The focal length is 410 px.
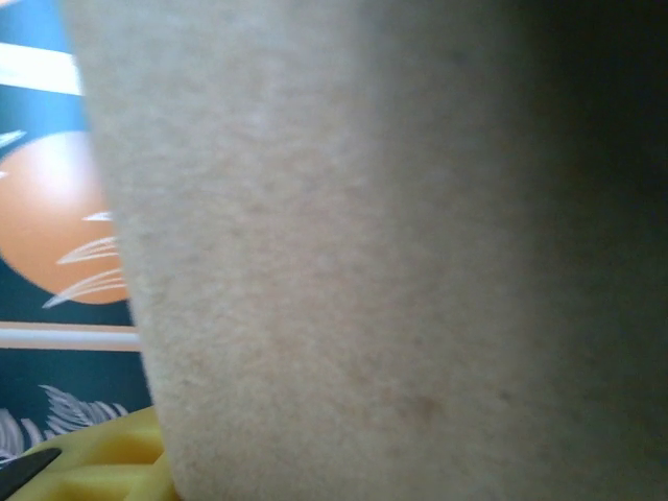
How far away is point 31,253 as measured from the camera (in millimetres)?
530

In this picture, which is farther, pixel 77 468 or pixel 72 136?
pixel 72 136

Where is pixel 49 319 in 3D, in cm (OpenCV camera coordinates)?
(-39.0, 9.3, 56.4)

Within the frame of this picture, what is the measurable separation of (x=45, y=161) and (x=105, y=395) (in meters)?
0.350

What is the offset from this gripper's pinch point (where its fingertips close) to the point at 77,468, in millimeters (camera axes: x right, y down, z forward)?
(-38, -3, -34)

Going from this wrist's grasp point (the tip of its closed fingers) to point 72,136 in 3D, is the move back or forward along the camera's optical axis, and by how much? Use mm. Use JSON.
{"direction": "forward", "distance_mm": 395}

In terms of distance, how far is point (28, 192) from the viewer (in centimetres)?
50.2

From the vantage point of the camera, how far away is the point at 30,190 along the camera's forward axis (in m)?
0.502

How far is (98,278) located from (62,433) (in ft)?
0.899

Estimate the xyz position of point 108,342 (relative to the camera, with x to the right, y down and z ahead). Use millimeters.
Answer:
(-323, 130, 591)

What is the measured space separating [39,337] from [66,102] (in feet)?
1.063

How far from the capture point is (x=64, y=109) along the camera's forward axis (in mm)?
476

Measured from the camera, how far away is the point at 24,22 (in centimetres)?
43.6

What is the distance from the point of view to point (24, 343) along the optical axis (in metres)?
0.570

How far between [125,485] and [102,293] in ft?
1.909

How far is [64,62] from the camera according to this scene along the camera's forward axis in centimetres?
46.0

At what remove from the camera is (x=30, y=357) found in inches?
22.79

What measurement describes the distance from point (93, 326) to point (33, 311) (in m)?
0.076

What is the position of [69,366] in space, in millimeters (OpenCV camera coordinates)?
(-382, 166, 594)

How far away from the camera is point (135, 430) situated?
0.233ft

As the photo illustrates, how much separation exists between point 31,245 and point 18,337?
141mm
